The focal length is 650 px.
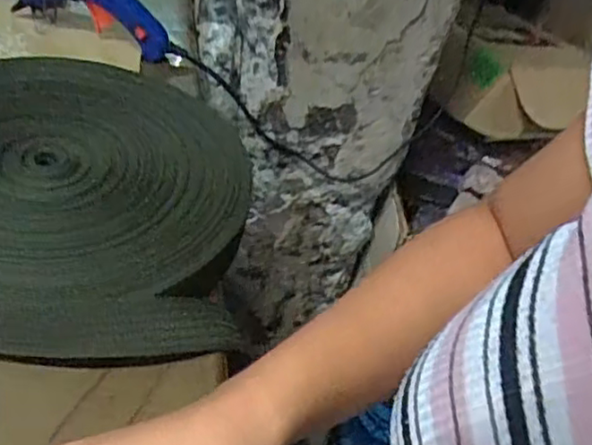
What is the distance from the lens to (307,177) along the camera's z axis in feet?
2.199

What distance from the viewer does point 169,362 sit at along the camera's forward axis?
0.348 metres

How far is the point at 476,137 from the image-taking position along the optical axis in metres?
0.792

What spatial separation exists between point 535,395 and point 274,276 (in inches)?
22.73

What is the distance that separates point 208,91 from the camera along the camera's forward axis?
0.656 meters

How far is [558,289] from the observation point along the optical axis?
209mm

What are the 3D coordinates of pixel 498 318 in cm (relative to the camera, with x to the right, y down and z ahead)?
(6.6, 3.3, 22.0)

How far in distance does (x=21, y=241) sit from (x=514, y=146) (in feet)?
2.042

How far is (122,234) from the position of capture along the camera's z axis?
0.375 m

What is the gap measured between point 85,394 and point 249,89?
0.371 meters

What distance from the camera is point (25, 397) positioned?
12.41 inches

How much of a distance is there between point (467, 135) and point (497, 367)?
61.5 centimetres

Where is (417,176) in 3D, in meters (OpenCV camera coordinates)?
(0.144, -0.050, 0.830)

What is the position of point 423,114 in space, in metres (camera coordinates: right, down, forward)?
(0.116, -0.096, 0.647)

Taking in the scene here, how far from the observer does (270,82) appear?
59.9 centimetres

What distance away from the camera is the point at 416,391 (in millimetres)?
230
